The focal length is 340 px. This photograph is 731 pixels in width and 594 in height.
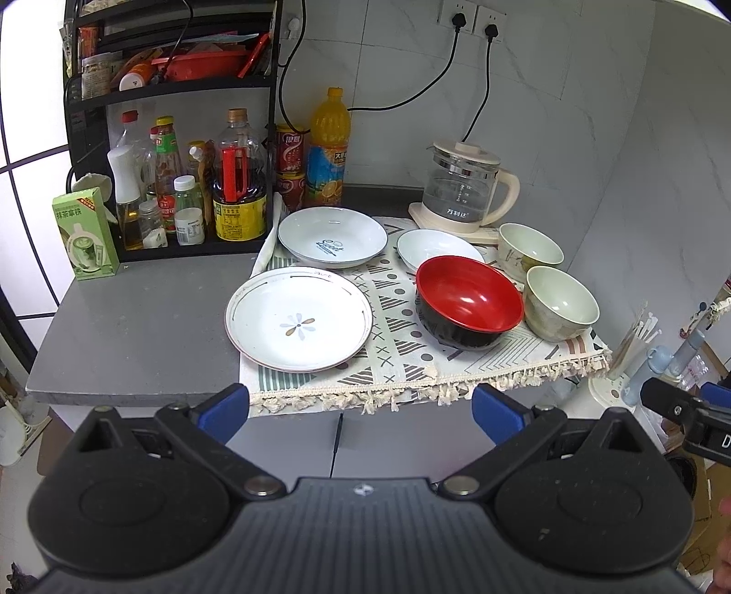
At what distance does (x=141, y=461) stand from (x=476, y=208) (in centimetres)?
72.3

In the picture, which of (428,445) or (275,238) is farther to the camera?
(428,445)

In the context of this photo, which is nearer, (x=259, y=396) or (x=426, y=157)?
(x=259, y=396)

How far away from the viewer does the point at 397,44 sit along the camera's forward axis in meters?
0.565

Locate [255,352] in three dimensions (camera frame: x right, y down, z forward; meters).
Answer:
(-0.136, 0.061, 0.413)

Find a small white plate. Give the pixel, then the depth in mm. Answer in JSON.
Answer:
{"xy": [434, 244], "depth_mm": 673}

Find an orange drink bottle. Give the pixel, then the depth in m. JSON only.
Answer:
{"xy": [329, 146], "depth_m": 0.619}

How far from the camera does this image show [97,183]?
1.673 feet

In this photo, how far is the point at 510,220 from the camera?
3.205ft

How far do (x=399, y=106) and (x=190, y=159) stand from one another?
0.463 metres

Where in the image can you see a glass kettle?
(464,189)

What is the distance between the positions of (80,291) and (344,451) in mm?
581

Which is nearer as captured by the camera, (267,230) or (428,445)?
(267,230)

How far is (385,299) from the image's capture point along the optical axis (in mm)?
544

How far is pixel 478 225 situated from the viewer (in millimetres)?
715

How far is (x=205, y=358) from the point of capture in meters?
0.412

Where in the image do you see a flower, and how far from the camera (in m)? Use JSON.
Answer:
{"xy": [299, 317], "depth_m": 0.481}

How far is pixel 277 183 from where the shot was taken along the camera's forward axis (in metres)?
0.672

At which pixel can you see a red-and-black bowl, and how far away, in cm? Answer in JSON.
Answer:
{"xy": [468, 301], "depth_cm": 52.9}

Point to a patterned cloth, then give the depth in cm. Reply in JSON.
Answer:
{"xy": [402, 352], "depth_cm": 46.5}

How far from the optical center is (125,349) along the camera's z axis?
39.4 centimetres

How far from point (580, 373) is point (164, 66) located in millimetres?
898

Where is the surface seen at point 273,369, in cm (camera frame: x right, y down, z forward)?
(-11.1, 8.2, 40.7)
